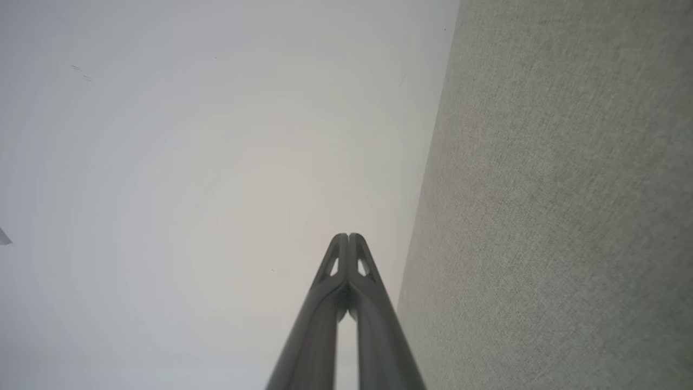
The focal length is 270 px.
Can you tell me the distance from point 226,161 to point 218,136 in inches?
1.90

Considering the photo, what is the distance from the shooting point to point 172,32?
0.41m

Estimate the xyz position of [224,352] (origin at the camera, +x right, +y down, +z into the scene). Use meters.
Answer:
(-0.341, 0.443, 0.737)

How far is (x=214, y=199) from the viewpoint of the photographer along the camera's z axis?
1.803 ft

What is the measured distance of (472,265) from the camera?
0.780ft

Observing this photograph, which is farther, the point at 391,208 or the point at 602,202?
the point at 391,208

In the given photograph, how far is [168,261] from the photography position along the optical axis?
596mm

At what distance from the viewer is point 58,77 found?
0.42 metres

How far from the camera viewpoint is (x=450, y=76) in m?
0.31

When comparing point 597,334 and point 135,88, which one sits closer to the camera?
point 597,334

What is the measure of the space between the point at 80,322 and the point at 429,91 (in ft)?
3.22

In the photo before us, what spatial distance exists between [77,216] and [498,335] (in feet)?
2.46

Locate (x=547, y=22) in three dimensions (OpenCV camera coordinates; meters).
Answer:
(0.121, -0.104, 0.156)

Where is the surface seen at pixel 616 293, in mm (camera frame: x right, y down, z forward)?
(124, 46, 118)

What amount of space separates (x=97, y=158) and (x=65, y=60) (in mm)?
170

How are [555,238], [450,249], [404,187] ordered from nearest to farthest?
[555,238] < [450,249] < [404,187]

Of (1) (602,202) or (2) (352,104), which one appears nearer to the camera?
(1) (602,202)

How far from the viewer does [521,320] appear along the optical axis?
178 mm

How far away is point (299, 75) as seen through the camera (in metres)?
0.47

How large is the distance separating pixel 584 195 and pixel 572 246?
2.9 cm

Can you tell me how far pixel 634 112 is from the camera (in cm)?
10.9

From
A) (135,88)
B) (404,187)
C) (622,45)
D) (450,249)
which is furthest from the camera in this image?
(404,187)

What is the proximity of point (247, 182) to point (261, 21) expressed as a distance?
28.9cm
